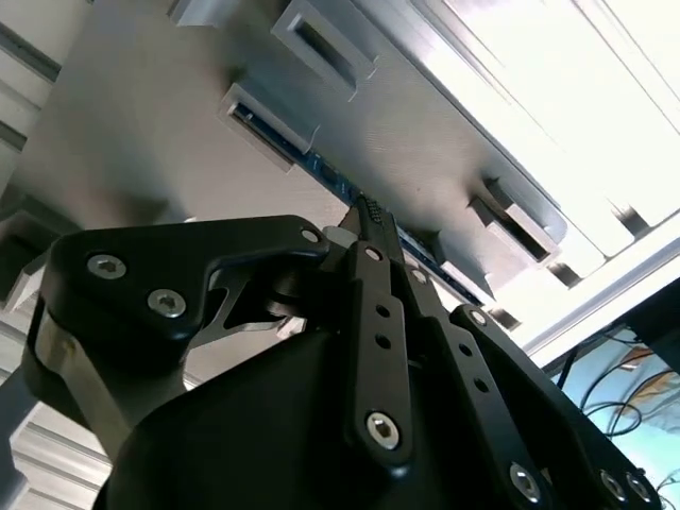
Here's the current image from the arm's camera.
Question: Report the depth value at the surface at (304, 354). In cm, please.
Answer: Roughly 8.3 centimeters

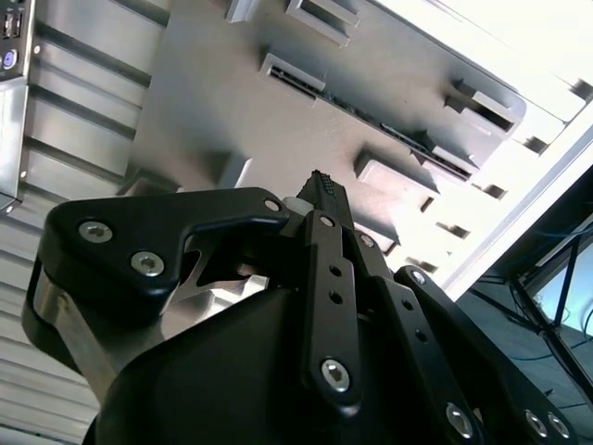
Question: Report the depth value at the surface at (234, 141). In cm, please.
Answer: Roughly 24.4 centimeters

